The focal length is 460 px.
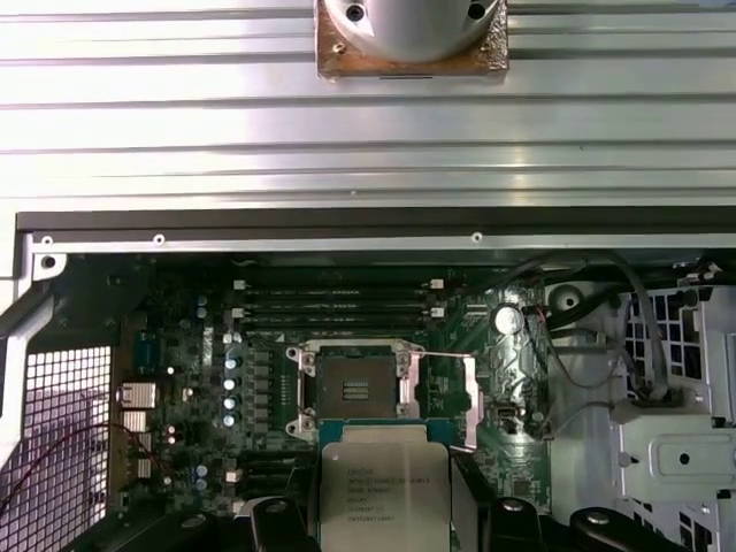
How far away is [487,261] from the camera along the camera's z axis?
0.328 m

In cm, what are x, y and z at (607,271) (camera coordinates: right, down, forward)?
(18.9, -0.8, 35.7)

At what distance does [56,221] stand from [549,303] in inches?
12.82

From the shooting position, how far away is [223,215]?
19.7 cm

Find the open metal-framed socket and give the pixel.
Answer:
(353, 392)

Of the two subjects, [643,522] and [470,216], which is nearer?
[470,216]

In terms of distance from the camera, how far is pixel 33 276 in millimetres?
199

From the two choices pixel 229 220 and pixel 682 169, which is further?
pixel 682 169

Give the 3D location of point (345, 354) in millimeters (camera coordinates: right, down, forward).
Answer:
(-17, 54, 338)

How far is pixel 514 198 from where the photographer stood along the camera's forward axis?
374mm

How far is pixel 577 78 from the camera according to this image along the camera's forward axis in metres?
0.379

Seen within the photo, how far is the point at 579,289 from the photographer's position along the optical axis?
361 millimetres

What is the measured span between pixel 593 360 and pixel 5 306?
0.373 m

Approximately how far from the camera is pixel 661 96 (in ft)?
1.237

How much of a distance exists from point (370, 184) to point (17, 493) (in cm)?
29.8

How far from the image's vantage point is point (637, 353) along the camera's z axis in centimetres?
32.8

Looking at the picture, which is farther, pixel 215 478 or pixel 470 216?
pixel 215 478

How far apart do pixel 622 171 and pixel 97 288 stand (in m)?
0.392
